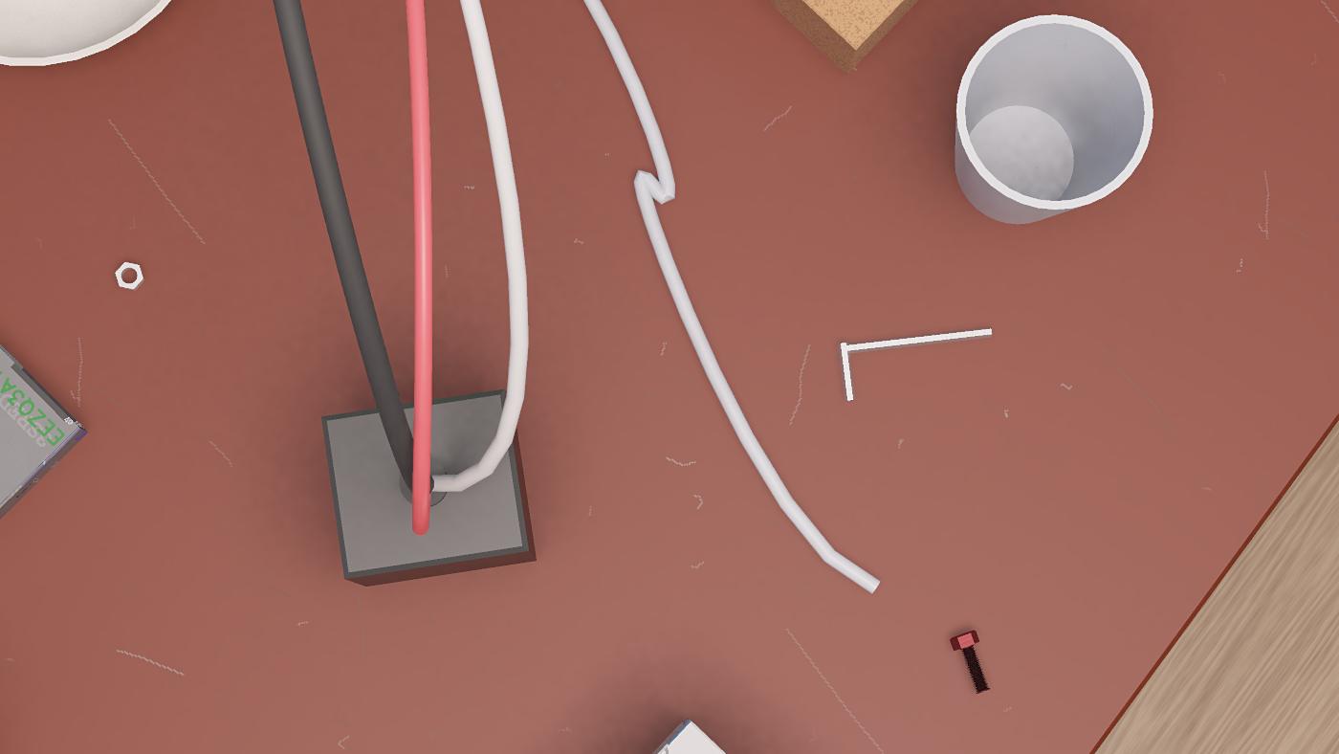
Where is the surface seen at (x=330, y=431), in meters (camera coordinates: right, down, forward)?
(-0.121, 0.019, 1.182)

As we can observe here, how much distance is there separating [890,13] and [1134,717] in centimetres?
102.9

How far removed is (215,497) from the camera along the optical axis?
128.2 centimetres

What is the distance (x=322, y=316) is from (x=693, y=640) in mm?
191

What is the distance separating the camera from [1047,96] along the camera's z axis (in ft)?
4.184

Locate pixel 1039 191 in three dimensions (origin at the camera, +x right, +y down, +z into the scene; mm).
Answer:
(144, -72, 1293)

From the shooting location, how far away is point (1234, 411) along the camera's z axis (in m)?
1.290

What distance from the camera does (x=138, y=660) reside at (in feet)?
4.186

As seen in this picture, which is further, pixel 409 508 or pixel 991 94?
pixel 991 94

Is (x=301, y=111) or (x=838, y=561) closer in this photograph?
(x=301, y=111)

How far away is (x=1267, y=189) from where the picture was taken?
1298 mm

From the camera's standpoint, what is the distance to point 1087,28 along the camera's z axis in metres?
1.186

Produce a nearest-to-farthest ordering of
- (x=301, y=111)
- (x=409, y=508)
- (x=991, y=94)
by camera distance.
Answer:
(x=301, y=111) < (x=409, y=508) < (x=991, y=94)

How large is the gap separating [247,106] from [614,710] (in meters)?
0.275

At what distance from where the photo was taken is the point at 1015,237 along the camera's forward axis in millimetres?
1295

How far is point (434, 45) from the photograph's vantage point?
129.9cm

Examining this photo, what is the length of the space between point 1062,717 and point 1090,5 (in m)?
0.279

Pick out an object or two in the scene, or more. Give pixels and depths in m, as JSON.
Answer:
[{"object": "nut", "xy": [122, 271], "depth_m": 1.285}]
